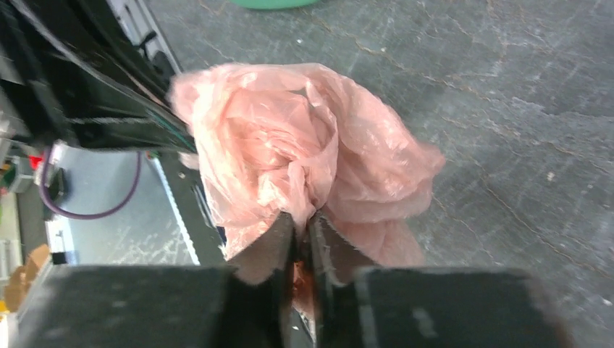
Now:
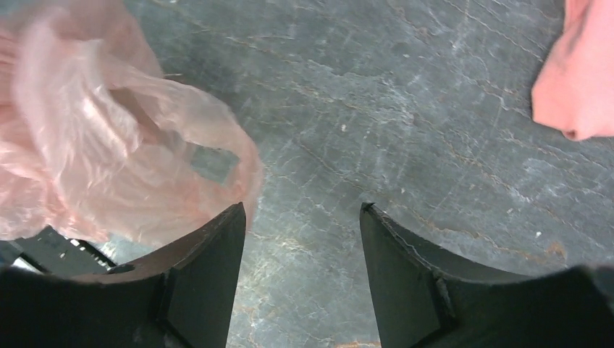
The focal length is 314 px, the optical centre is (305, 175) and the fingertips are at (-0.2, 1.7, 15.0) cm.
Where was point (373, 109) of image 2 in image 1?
[604, 157]
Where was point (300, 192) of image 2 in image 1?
[478, 242]
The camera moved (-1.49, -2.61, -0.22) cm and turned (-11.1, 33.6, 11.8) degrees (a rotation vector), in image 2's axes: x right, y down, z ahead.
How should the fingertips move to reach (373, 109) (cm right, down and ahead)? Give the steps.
Same point in image 1: (604, 157)
Lens distortion: small
With the camera's turn undone = (604, 157) rotated by (11.1, -33.6, -11.8) degrees = (354, 76)
Disparity in y = 76 − 109 = -33 px
Pixels from centre = 76 − 175 = -99 px
Depth = (focal length × move down − pixels from centre × move ahead) / disparity = (314 × (-2.61) − (-99) × (-0.22)) / (-33) = (-819.54 − 21.78) / (-33) = -841.32 / (-33) = 25.5 cm
Right of the camera = (x − centre x) × depth / focal length = (373 − 305) × 25.5 / 314 = 5.5 cm
Down from the camera = (y − centre y) × depth / focal length = (109 − 175) × 25.5 / 314 = -5.4 cm
Offset = (right, down, depth) − fingertips = (5.5, -5.4, 25.5) − (-0.2, 1.7, 15.0) = (5.7, -7.1, 10.5) cm
Between the fingers? no
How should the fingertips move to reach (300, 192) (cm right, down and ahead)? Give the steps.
Same point in image 1: (478, 242)
Lens distortion: small
With the camera's turn undone = (478, 242) rotated by (11.1, -33.6, -11.8) degrees = (281, 161)
Disparity in y = 161 − 192 = -31 px
Pixels from centre = 161 − 175 = -14 px
Depth = (focal length × move down − pixels from centre × move ahead) / disparity = (314 × (-2.61) − (-14) × (-0.22)) / (-31) = (-819.54 − 3.08) / (-31) = -822.62 / (-31) = 26.5 cm
Right of the camera = (x − centre x) × depth / focal length = (300 − 305) × 26.5 / 314 = -0.4 cm
Down from the camera = (y − centre y) × depth / focal length = (192 − 175) × 26.5 / 314 = 1.4 cm
Offset = (right, down, depth) − fingertips = (-0.4, 1.4, 26.5) − (-0.2, 1.7, 15.0) = (-0.2, -0.3, 11.5) cm
Between the fingers? no
